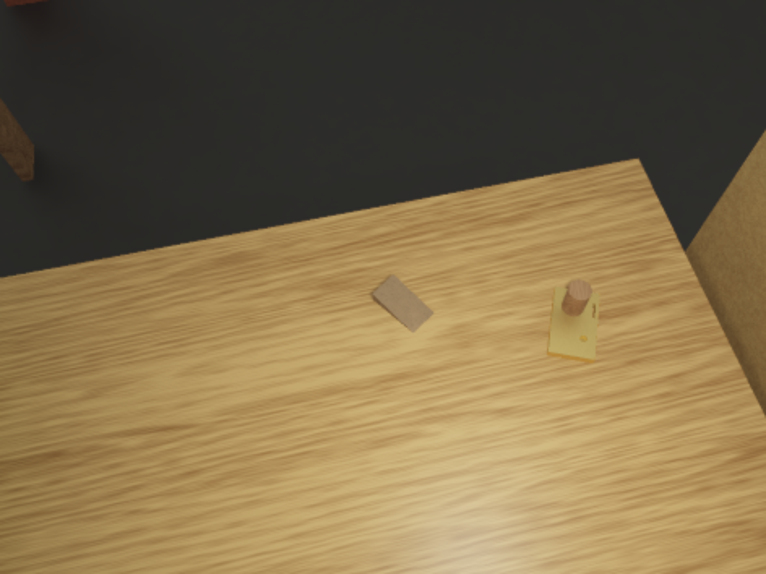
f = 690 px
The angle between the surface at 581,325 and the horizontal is 1°.
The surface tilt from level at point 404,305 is 13°.
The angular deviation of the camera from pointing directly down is 30°.
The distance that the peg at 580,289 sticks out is 6cm.
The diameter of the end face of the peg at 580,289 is 4cm.
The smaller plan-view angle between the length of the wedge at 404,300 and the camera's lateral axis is 43°.
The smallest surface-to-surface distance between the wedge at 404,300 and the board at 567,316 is 19cm.
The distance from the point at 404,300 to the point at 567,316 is 27cm.
